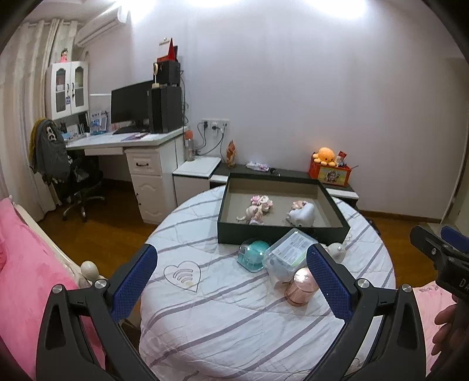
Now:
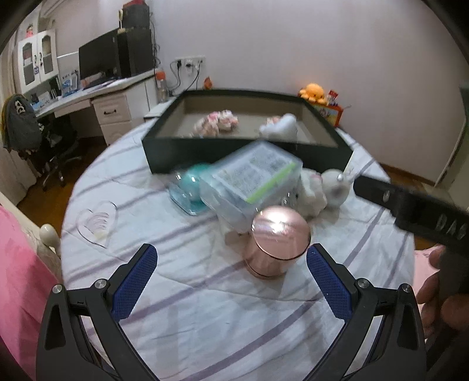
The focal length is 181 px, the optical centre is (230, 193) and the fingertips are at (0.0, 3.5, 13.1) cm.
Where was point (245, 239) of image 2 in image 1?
[286, 285]
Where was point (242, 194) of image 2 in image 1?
[288, 262]
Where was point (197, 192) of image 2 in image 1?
[258, 260]
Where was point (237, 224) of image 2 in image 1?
[284, 277]
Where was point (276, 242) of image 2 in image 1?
[306, 283]
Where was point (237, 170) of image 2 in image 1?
[285, 249]
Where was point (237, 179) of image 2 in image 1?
[285, 254]
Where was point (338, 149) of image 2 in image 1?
[342, 228]
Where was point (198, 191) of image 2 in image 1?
[260, 259]
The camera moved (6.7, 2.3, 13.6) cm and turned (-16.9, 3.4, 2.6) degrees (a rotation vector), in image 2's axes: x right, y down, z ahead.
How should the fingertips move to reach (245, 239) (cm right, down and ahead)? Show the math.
Same point in image 1: (286, 285)
Lens distortion: too large to triangulate
Depth ≈ 17.1 cm
Right of the camera ≈ 1.5 cm
Down from the camera ≈ 4.5 cm
From the fingertips = (right, down, depth) - fingertips = (1.5, 4.5, 17.1) - (0.0, 3.5, 13.1) = (1.5, 1.0, 4.0) cm
Between the fingers? no
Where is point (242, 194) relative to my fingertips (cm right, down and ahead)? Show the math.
Same point in image 1: (288, 262)
Lens distortion: too large to triangulate
Depth ≈ 13.6 cm
Right of the camera = (x - centre x) × depth / focal length = (242 - 230) × 13.6 / 181 = 0.9 cm
Down from the camera = (y - centre y) × depth / focal length = (194 - 193) × 13.6 / 181 = 0.1 cm
From the fingertips = (right, down, depth) - fingertips = (0.9, 0.1, 13.6) - (0.0, 3.5, 13.1) = (0.9, -3.4, 0.5) cm
Between the fingers? no
